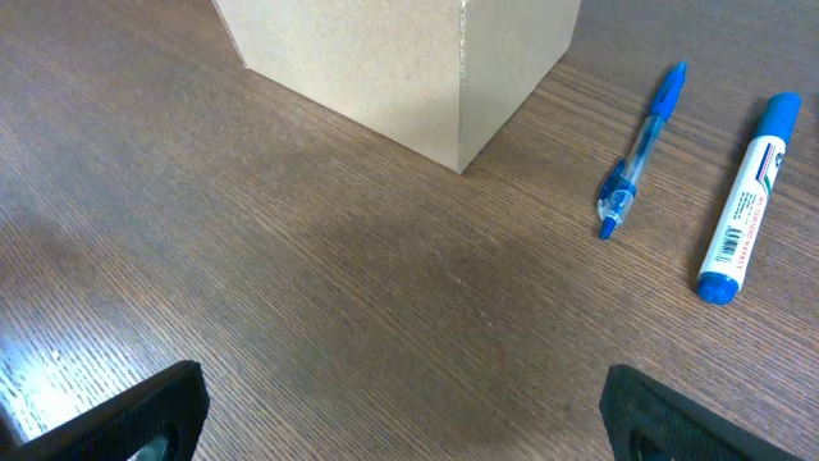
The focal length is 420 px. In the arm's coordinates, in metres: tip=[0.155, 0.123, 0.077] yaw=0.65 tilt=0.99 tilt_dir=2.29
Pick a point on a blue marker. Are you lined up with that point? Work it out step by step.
Blue marker: pixel (723, 268)
Where the gripper would land, going straight down: (427, 428)
Offset right in the picture ≈ 0.131 m
Offset up in the picture ≈ 0.061 m
Picture right, in the arm's axes = (cos(yaw), sin(yaw)) = (cos(0.65), sin(0.65)) = (0.796, 0.605)
Picture up, in the arm's axes = (-sin(yaw), cos(yaw)) = (-0.605, 0.796)
Move = offset right × picture right + offset up × picture up = 0.131 × (0.796, 0.605) + 0.061 × (-0.605, 0.796) = (0.067, 0.128) m
Goal = tip + move = (0.155, 0.123) + (0.067, 0.128) = (0.222, 0.251) m
Length of the move = √(0.067² + 0.128²) = 0.144 m
Lined up (within 0.02 m)? 0.144 ≥ 0.02, so no
